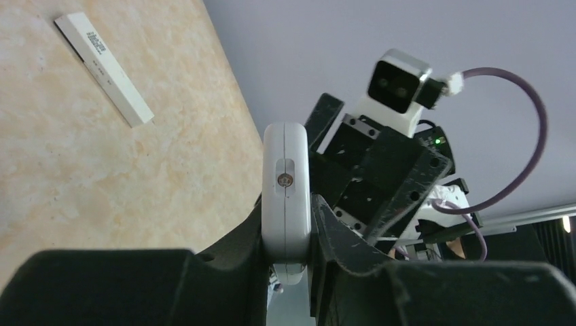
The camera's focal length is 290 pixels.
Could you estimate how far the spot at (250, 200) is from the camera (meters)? 0.689m.
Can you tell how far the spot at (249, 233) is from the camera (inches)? It's 3.7in away.
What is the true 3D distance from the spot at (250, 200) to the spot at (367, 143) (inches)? It's about 18.2in.
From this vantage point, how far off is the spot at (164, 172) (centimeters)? Around 45.6cm.
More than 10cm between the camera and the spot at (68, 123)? Yep.
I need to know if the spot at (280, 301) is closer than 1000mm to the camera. Yep.
